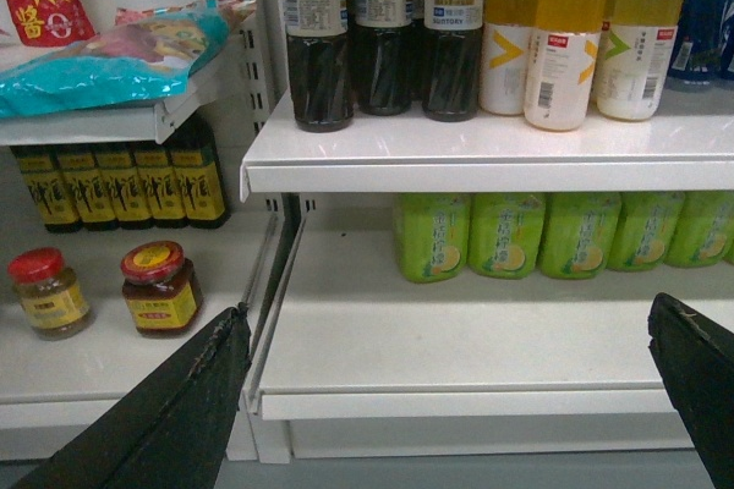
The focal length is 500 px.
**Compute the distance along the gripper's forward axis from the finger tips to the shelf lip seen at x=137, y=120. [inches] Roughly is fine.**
13in.

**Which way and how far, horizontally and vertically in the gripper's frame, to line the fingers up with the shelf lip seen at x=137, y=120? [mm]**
Left: 239mm, down: 88mm.

